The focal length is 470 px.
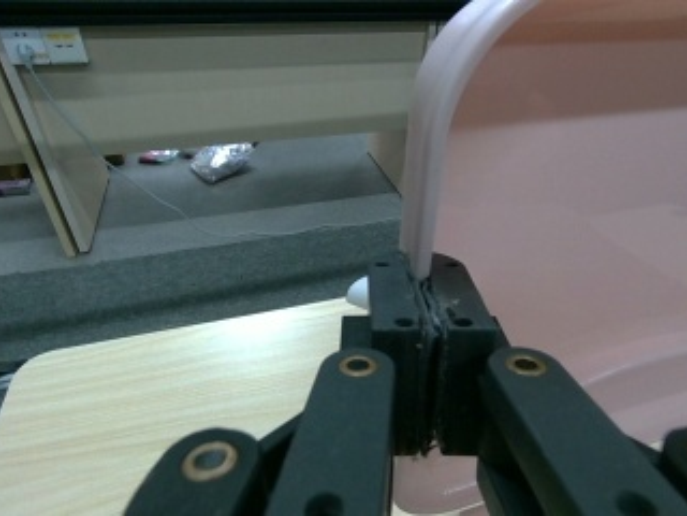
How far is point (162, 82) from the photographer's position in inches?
52.02

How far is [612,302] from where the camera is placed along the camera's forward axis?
187mm

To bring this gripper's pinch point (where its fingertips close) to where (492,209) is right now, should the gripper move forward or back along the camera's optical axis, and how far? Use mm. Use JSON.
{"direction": "forward", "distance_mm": 48}

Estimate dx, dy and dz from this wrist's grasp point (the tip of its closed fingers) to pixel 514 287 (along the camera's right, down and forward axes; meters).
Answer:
(0.047, 0.003, 0.060)

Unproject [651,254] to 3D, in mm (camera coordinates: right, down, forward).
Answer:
(129, -1, 185)

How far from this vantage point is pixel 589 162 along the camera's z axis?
16.5 centimetres

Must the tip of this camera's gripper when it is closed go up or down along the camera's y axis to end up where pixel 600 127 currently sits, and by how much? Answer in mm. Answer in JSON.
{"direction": "up", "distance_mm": 54}

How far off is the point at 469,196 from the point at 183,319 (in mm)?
1278

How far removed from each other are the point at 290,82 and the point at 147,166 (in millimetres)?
947

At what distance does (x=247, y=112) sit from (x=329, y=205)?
50.3cm

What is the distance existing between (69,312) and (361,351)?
58.26 inches

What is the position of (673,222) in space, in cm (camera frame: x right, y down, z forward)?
(13.6, -1.5, 18.2)

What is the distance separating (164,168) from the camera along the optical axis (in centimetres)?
203.2

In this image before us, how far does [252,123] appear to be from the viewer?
4.748 ft

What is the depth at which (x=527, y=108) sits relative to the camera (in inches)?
5.78

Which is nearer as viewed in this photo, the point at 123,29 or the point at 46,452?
the point at 46,452

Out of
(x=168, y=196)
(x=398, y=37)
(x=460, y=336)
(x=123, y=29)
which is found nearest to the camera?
(x=460, y=336)

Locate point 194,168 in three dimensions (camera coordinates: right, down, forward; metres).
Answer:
(-0.621, -0.374, 2.000)

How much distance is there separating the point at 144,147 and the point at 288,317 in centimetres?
119.7

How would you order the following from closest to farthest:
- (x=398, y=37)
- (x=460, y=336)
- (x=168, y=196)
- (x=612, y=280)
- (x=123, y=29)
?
1. (x=460, y=336)
2. (x=612, y=280)
3. (x=123, y=29)
4. (x=398, y=37)
5. (x=168, y=196)

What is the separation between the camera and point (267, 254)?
1551 mm

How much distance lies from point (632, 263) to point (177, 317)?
1.292 meters

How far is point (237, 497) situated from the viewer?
0.051m

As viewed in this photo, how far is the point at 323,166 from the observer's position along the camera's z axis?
2.069 metres

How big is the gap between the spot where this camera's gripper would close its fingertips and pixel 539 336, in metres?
0.096

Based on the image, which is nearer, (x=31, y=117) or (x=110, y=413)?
(x=110, y=413)
